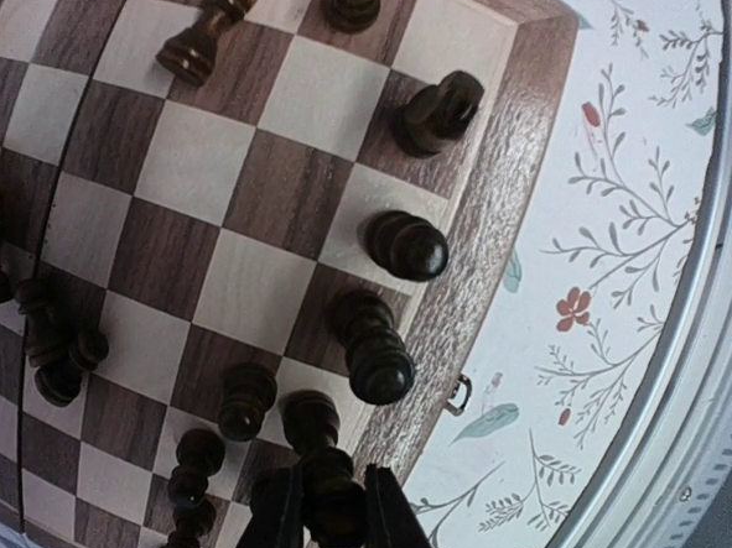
I want to point straight at the dark pawn at (188,55). In my camera view, up or down? Use a full sentence. In this camera frame, the fingers aim at the dark pawn at (188,55) once they move up.
Is the gripper currently to the right of the dark pawn at (188,55), so that it must move left? True or false? True.
Quick check: fingertips to the dark pawn at (188,55), along the approach axis, how far? Use a full sentence. Counting only the direction the gripper points, the dark pawn at (188,55) is ahead of the jaw tips by 4.9 centimeters.
